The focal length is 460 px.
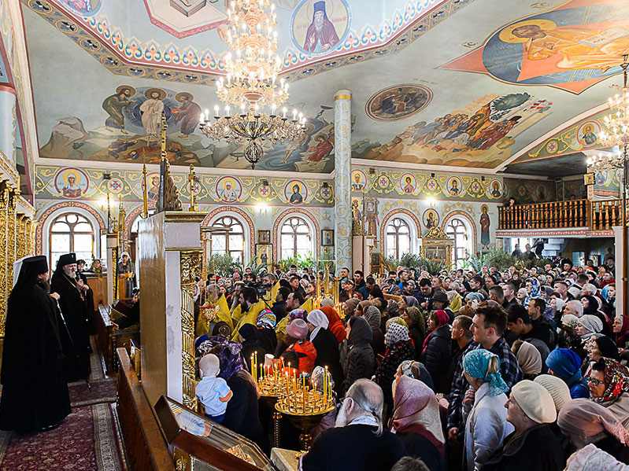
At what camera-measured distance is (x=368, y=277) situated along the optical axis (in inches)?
358

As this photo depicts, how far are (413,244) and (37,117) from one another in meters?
13.6

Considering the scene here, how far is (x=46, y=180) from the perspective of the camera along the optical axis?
13.9 meters

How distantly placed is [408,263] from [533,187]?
930 cm

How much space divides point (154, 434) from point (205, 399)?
38 centimetres

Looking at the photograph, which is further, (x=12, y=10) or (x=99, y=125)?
(x=99, y=125)

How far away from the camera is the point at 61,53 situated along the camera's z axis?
34.5ft

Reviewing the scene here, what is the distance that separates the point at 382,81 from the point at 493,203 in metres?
9.64

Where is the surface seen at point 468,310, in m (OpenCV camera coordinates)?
(1.75, 0.86, 5.18)

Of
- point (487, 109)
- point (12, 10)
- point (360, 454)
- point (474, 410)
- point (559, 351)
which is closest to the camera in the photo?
point (360, 454)

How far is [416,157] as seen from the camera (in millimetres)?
17942

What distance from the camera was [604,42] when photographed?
11480mm

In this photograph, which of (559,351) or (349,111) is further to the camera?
(349,111)

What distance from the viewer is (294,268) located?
1317 cm

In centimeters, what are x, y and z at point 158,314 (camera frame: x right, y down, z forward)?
(-97, 49, 284)

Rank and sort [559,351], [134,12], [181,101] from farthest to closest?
[181,101], [134,12], [559,351]

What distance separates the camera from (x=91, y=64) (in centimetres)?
1116

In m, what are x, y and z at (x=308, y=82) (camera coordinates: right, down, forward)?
(-0.17, -4.28, 12.77)

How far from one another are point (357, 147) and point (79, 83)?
29.3 feet

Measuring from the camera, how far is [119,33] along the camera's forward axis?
10.8m

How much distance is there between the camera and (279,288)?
7.90 meters

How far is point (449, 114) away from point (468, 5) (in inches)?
244

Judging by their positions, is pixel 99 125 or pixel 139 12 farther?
pixel 99 125
